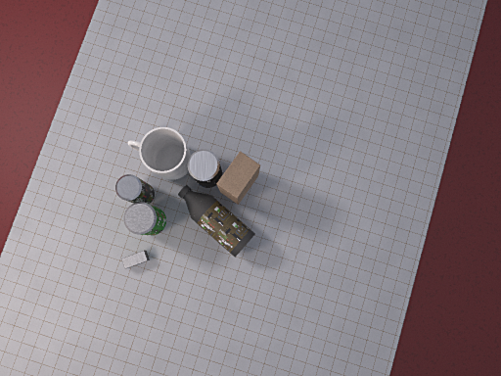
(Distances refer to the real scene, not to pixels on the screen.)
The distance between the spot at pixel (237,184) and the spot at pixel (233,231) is 122 mm.
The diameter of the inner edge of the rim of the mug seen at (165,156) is 88 mm.
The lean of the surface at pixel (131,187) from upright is 90 degrees.
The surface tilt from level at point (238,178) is 0 degrees.
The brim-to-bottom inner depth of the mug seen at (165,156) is 124 mm.
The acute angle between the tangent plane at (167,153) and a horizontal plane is 1 degree.
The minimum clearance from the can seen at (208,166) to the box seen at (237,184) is 16 mm.
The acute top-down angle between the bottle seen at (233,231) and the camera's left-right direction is 41 degrees.
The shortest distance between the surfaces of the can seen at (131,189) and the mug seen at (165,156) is 27 mm.
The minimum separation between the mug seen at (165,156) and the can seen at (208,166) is 7 mm.
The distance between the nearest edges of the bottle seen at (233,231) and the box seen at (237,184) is 19 mm.
